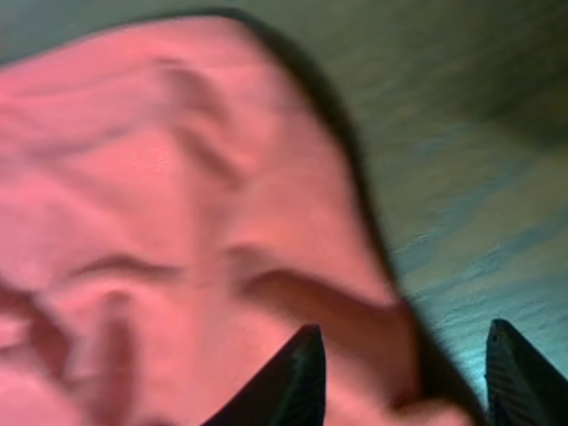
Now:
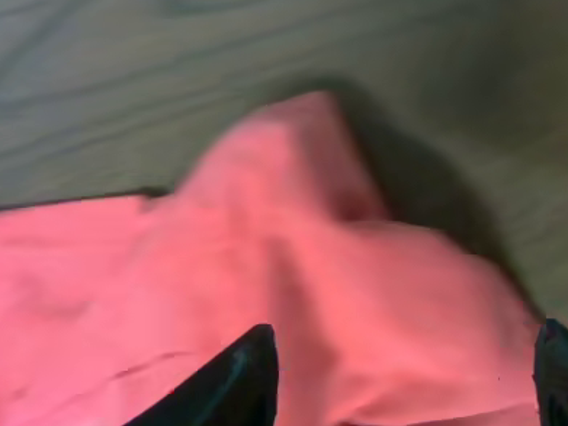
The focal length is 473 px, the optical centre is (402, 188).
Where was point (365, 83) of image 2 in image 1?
out of view
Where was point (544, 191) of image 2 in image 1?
out of view
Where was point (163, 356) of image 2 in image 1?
[191, 203]
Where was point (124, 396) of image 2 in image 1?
[160, 246]
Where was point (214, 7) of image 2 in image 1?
out of view
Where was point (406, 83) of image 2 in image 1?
out of view
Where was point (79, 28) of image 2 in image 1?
out of view
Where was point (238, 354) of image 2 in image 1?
on the gripper
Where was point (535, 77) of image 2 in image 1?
out of view
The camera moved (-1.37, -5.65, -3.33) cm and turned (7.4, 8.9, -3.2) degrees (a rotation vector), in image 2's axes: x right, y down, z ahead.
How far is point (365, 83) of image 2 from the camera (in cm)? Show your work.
In image 1: out of view, so can't triangulate
Depth ≈ 23.1 cm
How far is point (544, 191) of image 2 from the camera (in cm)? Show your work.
In image 1: out of view, so can't triangulate
Depth ≈ 21.0 cm
